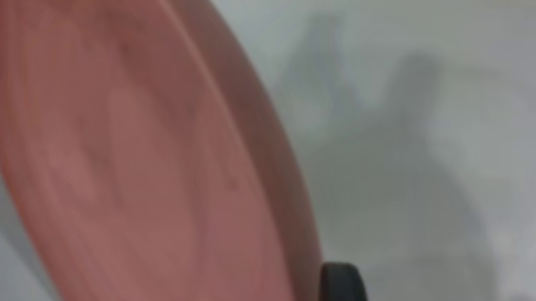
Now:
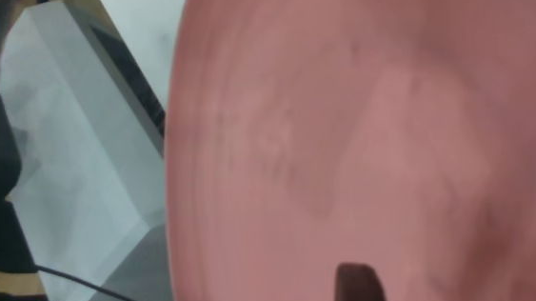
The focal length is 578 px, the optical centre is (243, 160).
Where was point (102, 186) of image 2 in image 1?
[8, 279]
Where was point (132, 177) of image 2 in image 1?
[38, 265]
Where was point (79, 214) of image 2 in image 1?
out of view
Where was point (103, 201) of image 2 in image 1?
[10, 295]
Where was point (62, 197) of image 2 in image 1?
out of view
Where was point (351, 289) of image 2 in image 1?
on the gripper
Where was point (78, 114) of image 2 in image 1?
out of view
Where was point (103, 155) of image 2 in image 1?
[5, 248]
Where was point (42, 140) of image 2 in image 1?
out of view
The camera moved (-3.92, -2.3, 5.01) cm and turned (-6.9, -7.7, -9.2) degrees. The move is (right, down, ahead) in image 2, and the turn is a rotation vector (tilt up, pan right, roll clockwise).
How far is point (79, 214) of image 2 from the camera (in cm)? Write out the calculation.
Same point in image 1: out of view, so can't triangulate
Depth ≈ 115.6 cm
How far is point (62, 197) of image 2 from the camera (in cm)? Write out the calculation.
Same point in image 1: out of view, so can't triangulate
Depth ≈ 120.0 cm
